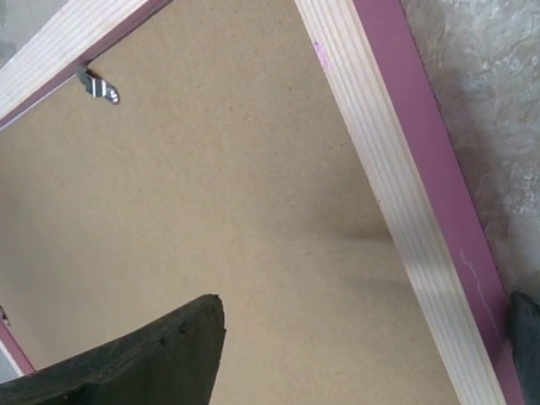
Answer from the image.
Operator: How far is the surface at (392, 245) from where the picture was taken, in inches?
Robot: 5.8 inches
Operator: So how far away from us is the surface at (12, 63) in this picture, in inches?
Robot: 9.3 inches
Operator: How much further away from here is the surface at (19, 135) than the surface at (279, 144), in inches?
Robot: 4.5 inches
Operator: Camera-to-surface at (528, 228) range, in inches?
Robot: 5.0 inches
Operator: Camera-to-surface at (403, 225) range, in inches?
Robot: 5.3 inches
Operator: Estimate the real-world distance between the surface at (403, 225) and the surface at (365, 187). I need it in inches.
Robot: 0.7 inches
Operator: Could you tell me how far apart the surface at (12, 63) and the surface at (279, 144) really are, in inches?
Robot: 5.3 inches
